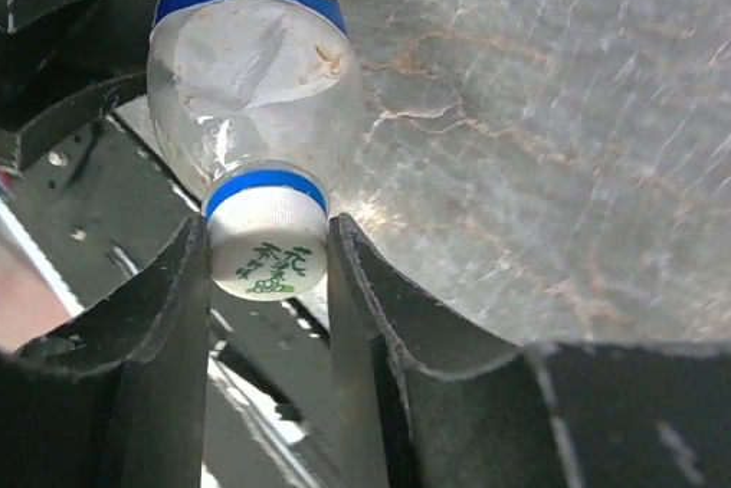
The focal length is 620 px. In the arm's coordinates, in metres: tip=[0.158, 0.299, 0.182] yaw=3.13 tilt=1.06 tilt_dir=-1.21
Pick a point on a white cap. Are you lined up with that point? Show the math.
White cap: pixel (266, 222)
Going straight down, the gripper lands at: (272, 226)
Error right in the picture ≈ 0.005 m
Error up in the picture ≈ 0.001 m
Picture right, in the arm's axes = (cos(yaw), sin(yaw)) = (cos(3.13), sin(3.13)) = (-1.000, 0.012)
Picture up, in the arm's axes = (-sin(yaw), cos(yaw)) = (-0.012, -1.000)
Move = error right × picture right + error up × picture up = 0.005 × (-1.000, 0.012) + 0.001 × (-0.012, -1.000) = (-0.005, -0.001) m
Goal = tip + move = (0.158, 0.299) + (-0.005, -0.001) = (0.153, 0.298) m
Length of the move = √((-0.005)² + (-0.001)²) = 0.005 m
Lined up (within 0.02 m)? 0.005 < 0.02, so yes
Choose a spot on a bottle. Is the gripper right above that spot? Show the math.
Bottle: pixel (253, 74)
Going straight down, the gripper lands at: (272, 226)
Error right in the picture ≈ -0.019 m
Error up in the picture ≈ 0.043 m
Picture right, in the arm's axes = (cos(yaw), sin(yaw)) = (cos(3.13), sin(3.13)) = (-1.000, 0.012)
Picture up, in the arm's axes = (-sin(yaw), cos(yaw)) = (-0.012, -1.000)
Move = error right × picture right + error up × picture up = -0.019 × (-1.000, 0.012) + 0.043 × (-0.012, -1.000) = (0.018, -0.043) m
Goal = tip + move = (0.158, 0.299) + (0.018, -0.043) = (0.176, 0.256) m
Length of the move = √(0.018² + (-0.043)²) = 0.047 m
Lined up (within 0.02 m)? 0.047 ≥ 0.02, so no
